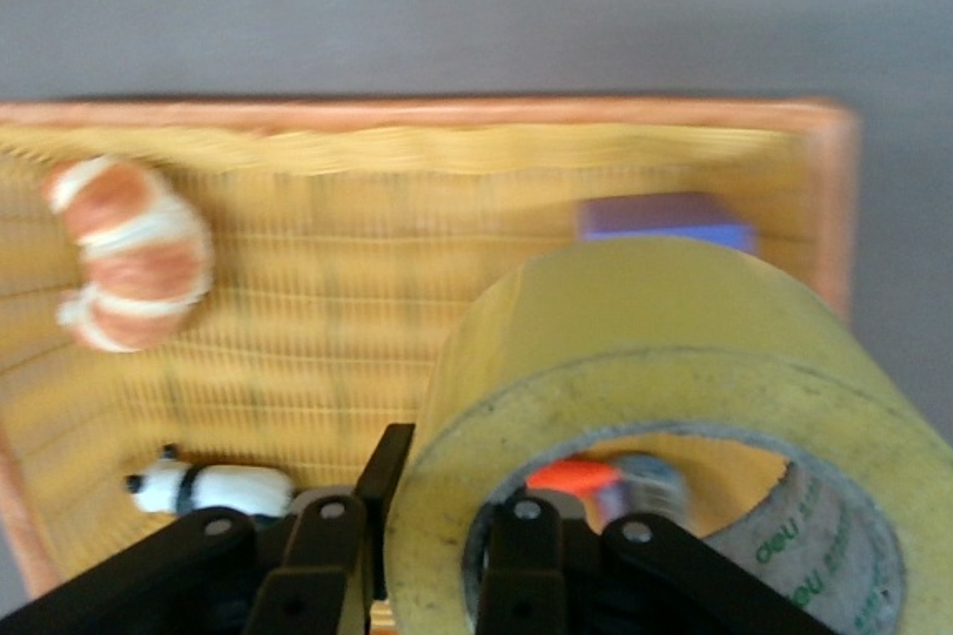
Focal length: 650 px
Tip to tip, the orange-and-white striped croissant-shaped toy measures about 9.2 cm.
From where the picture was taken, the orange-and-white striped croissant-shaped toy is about 29.0 cm away.
